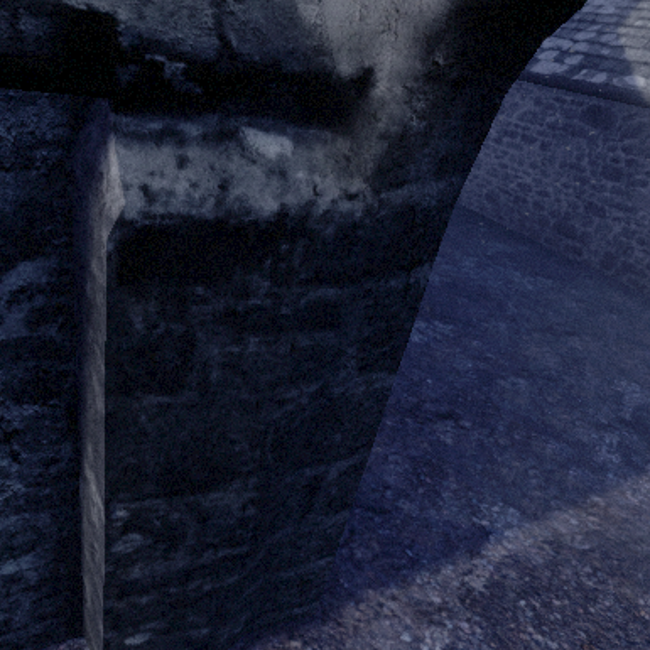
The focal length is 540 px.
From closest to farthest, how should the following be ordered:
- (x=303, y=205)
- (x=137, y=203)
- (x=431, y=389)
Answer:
(x=137, y=203) < (x=303, y=205) < (x=431, y=389)

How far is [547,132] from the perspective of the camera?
1124cm

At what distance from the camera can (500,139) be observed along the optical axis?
12.1 meters

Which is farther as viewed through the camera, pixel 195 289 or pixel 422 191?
pixel 422 191

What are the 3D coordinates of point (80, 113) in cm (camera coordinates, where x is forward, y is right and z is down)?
(156, -73, -63)

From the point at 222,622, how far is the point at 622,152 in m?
10.4

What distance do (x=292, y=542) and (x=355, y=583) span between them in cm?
104

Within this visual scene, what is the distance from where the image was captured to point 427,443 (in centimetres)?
492

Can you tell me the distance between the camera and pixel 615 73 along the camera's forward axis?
10.2 meters

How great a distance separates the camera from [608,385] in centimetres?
666

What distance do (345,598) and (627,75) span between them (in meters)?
10.2

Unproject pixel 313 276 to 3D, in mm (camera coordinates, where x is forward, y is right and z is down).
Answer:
(1791, -49, -159)

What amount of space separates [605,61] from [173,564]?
37.7ft

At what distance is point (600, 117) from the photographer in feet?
34.1

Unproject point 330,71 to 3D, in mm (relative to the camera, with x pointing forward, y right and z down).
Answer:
(1657, 4, -753)

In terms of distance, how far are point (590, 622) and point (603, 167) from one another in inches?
348

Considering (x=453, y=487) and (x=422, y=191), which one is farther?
(x=453, y=487)

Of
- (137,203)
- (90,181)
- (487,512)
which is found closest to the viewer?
(137,203)

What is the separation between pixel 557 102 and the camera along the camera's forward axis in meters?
11.0

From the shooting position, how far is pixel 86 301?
1.69 metres

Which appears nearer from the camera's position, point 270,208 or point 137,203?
point 137,203

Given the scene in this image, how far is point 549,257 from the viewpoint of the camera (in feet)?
35.4

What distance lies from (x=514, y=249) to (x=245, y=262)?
1000 cm
